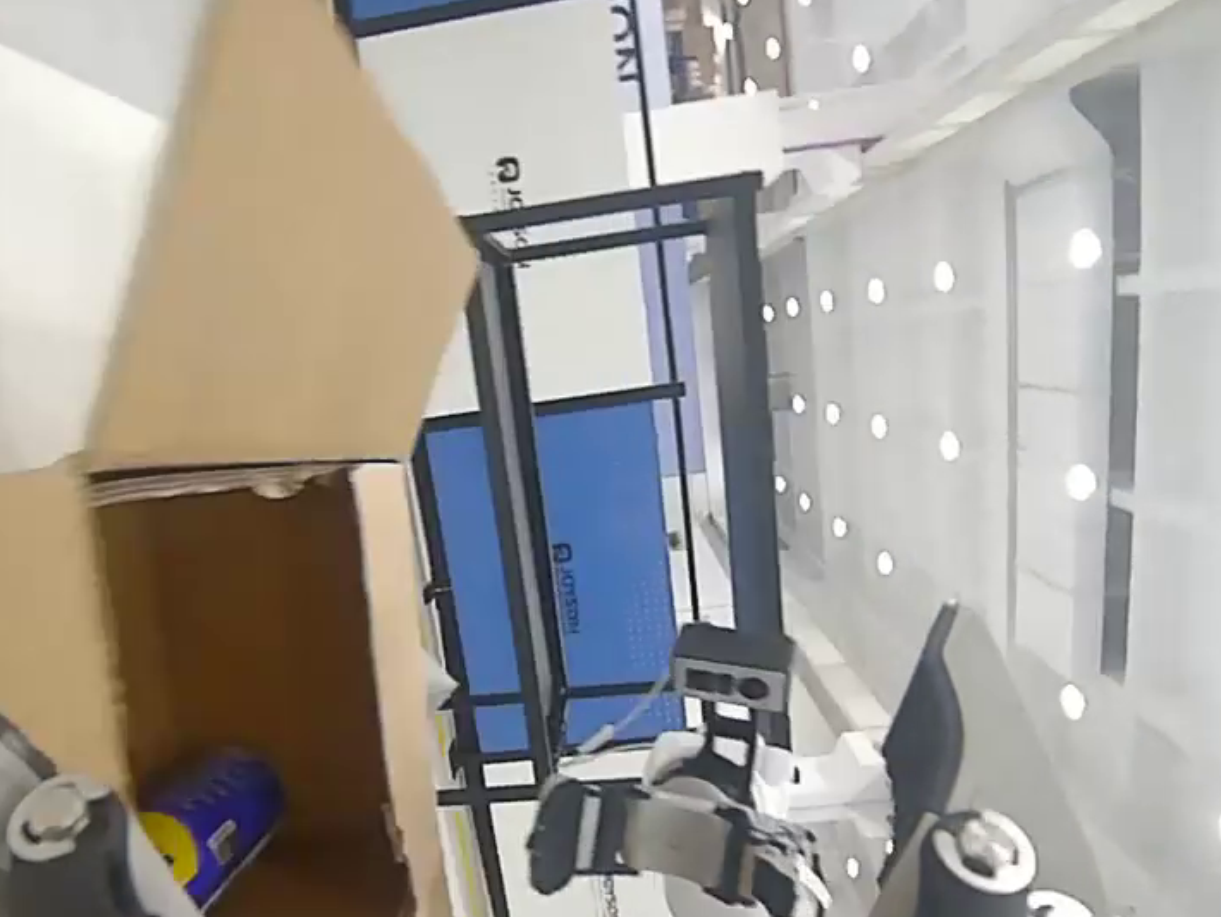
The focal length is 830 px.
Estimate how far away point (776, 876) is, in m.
0.396
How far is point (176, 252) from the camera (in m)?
0.169
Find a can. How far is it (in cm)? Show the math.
Pixel: (208, 812)
Opposite edges: (173, 775), (254, 856)
Apparent size = sqrt((254 - 173)^2 + (856 - 775)^2) = 115 px
Actual size ≈ 6.2 cm
Distance from the camera = focal length * actual size / apparent size = 830 * 6.2 / 115 = 44.7 cm
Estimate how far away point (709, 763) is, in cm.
50.4
